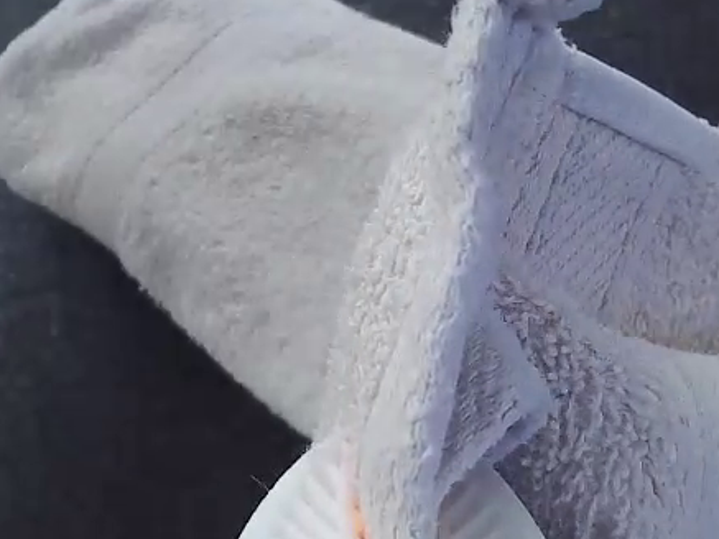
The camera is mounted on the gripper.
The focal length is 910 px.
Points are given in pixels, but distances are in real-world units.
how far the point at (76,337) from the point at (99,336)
1.0 cm
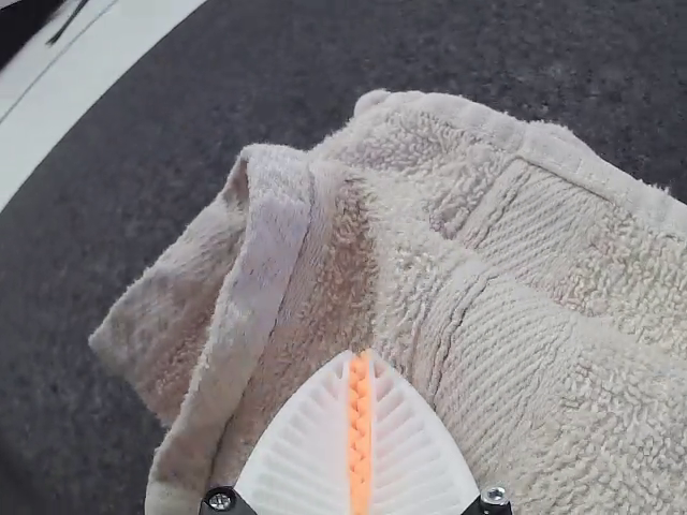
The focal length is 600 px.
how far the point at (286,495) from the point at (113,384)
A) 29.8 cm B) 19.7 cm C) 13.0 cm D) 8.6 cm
C)
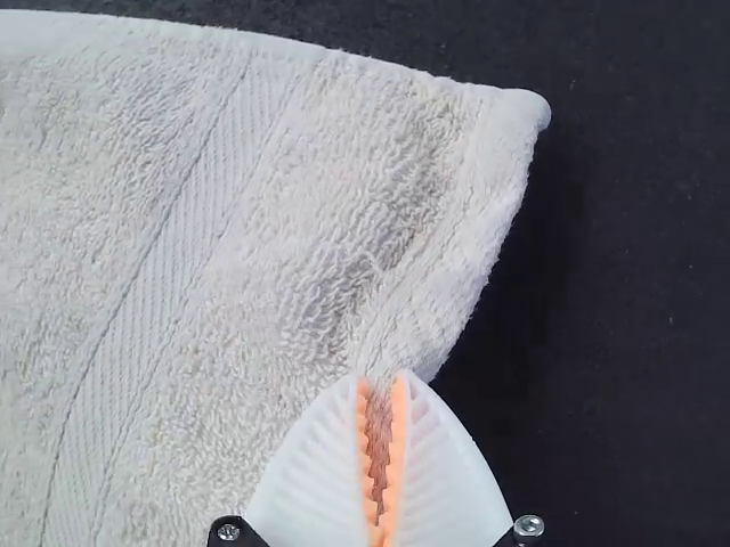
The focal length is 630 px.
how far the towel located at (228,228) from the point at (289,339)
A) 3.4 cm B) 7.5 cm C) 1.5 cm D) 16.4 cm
A)
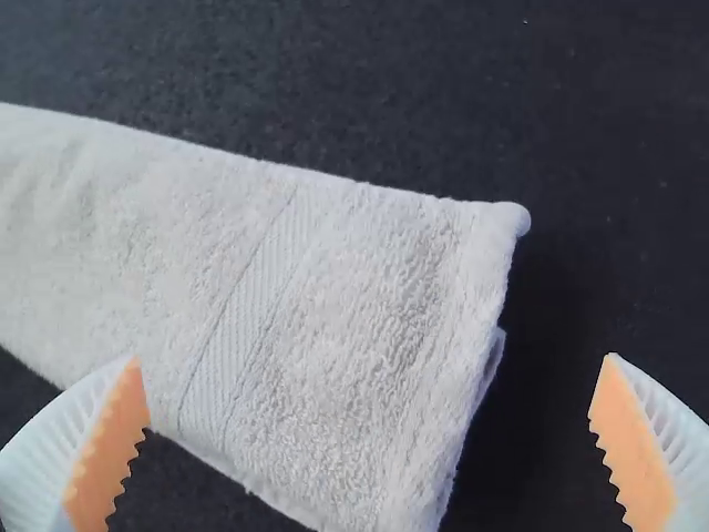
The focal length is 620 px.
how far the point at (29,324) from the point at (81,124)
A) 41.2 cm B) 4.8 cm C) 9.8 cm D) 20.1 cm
C)
